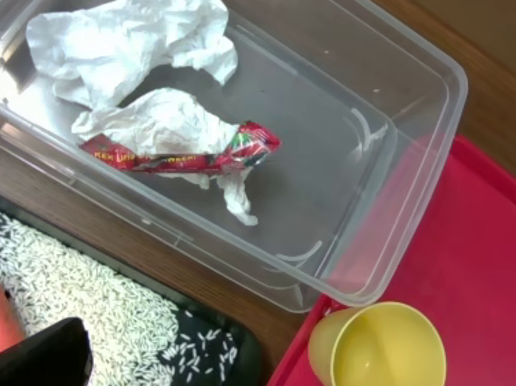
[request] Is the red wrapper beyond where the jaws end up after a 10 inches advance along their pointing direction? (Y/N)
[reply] N
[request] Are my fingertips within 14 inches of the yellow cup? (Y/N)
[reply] Y
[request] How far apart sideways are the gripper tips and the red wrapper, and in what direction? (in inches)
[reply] left 1.5 inches
